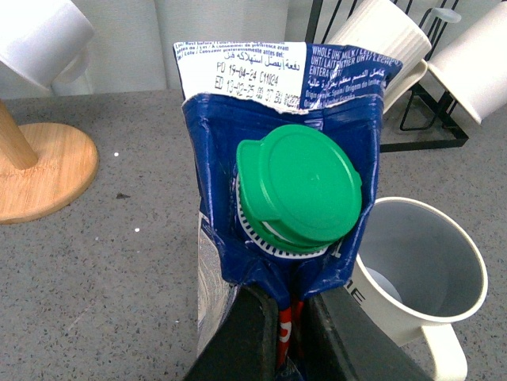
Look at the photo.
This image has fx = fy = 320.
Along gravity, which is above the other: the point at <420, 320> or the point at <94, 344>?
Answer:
The point at <420, 320> is higher.
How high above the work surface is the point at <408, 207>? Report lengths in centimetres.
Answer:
It's 9.3 centimeters up.
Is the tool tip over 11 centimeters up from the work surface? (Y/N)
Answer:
Y
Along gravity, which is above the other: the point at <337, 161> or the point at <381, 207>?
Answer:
The point at <337, 161> is higher.
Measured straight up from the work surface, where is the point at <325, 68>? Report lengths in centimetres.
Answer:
Its height is 20.8 centimeters.
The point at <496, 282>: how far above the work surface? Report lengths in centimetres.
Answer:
It's 0.0 centimeters up.
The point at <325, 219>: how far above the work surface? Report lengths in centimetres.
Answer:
It's 19.4 centimeters up.
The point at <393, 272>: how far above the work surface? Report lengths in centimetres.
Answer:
Its height is 2.8 centimeters.
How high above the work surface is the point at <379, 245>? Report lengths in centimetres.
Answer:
It's 5.1 centimeters up.
